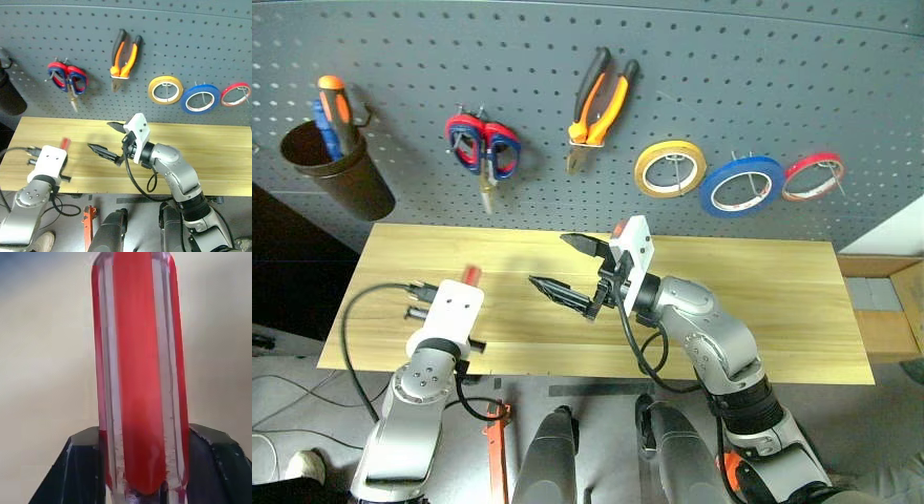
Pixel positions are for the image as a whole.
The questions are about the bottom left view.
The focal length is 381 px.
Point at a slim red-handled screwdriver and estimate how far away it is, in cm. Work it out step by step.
Pixel: (138, 404)
Endpoints: (98, 415), (186, 410)
Size in pixels = sqrt((186 - 98)^2 + (415 - 410)^2) = 88 px
Physical size: about 2.2 cm
Depth = focal length * physical size / size in pixels = 381 * 2.2 / 88 = 9.5 cm
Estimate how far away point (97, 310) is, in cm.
9.7
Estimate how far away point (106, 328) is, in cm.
9.4
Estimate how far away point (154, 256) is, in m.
0.094
